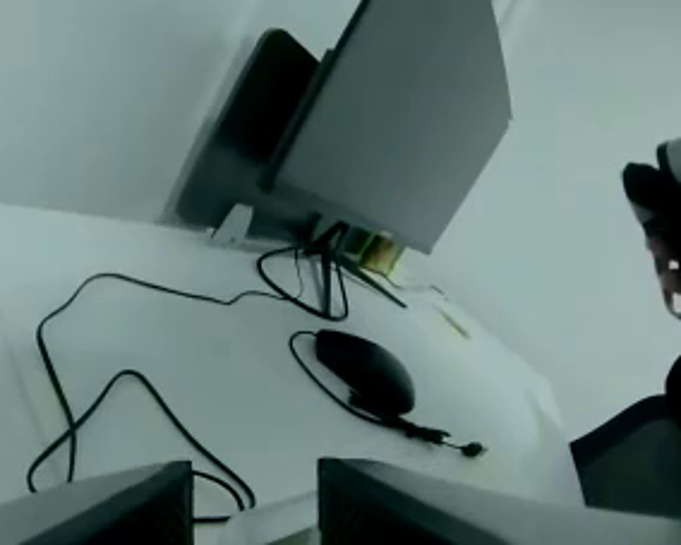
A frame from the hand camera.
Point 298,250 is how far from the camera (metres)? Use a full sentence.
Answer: The z-distance from the camera to point 298,250 is 0.611 meters.
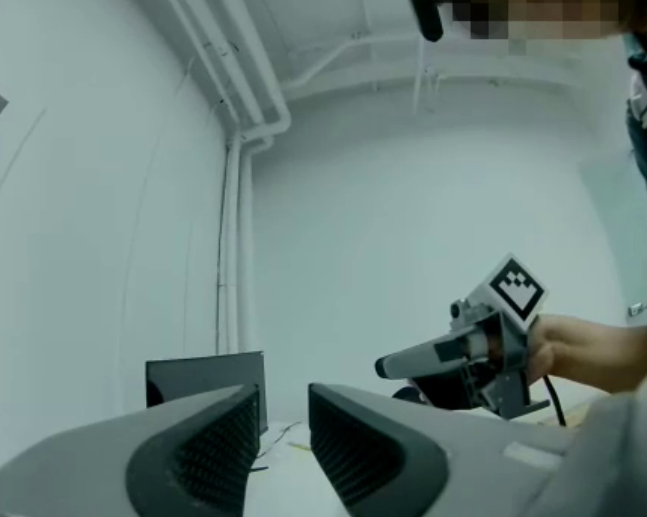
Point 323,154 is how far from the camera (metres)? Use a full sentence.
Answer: The z-distance from the camera to point 323,154 is 1.732 meters.
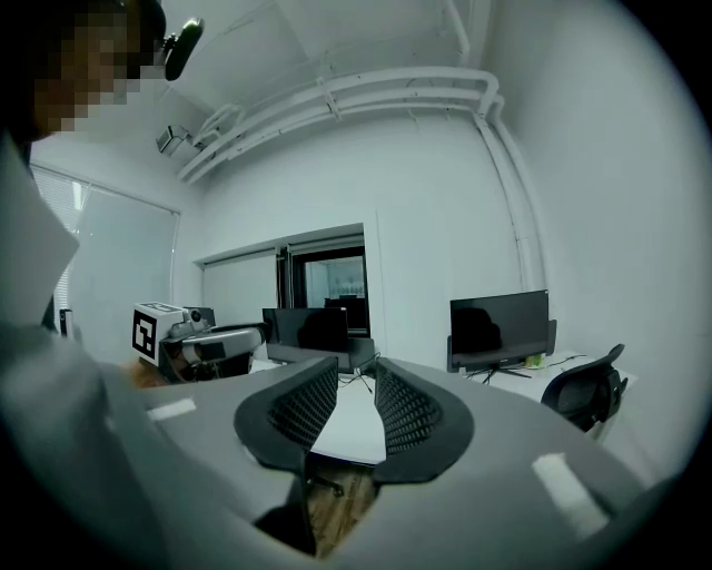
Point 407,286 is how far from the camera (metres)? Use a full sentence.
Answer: The z-distance from the camera to point 407,286 is 1.076 meters.
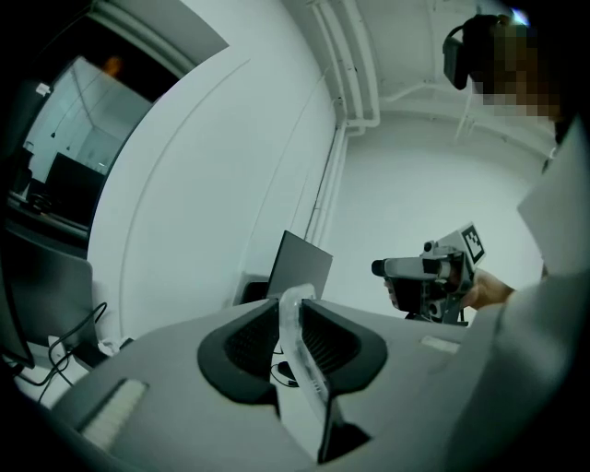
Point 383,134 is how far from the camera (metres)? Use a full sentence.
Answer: The z-distance from the camera to point 383,134 is 1.352 meters.
